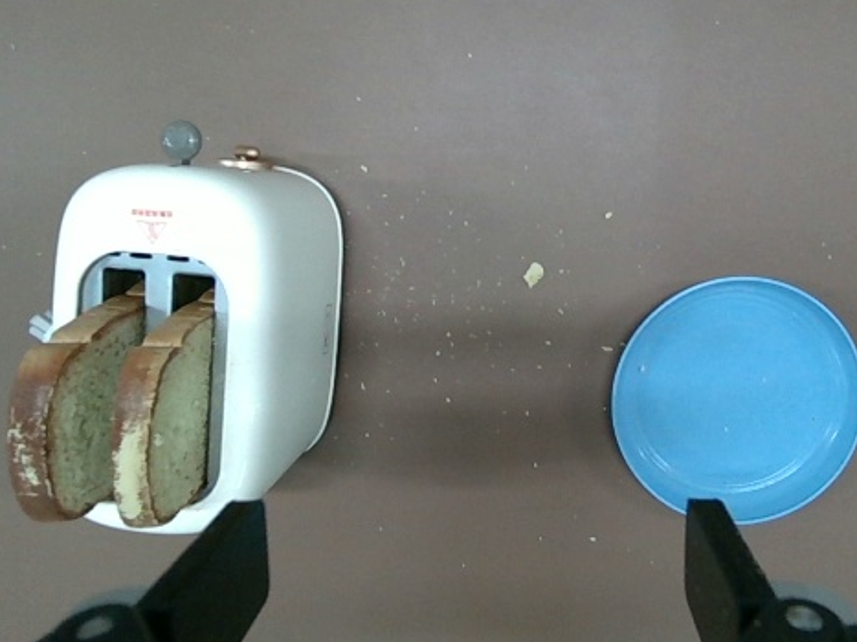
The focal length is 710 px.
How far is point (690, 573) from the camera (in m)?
0.14
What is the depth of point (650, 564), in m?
0.59
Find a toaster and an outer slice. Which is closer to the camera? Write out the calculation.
Toaster: at (243, 228), depth ~ 41.1 cm
Outer slice: at (66, 376), depth ~ 35.6 cm
Depths: 35.6 < 41.1
Closer to the camera: outer slice
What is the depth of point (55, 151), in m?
0.57
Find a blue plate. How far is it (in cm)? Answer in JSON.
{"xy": [740, 395], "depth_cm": 56.9}
